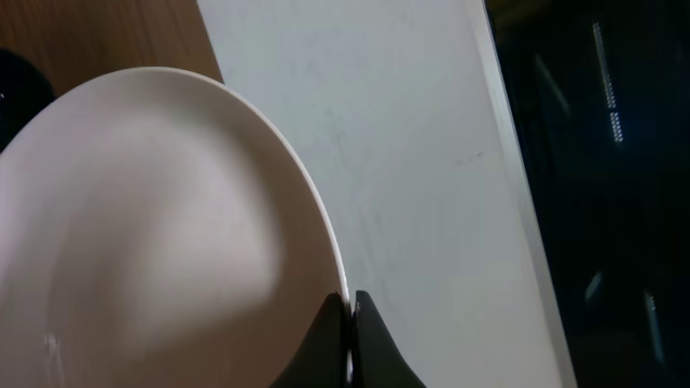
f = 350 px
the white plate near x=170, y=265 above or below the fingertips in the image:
above
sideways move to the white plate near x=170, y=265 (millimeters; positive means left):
67
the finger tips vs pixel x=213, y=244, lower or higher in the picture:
lower
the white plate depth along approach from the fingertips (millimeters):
40
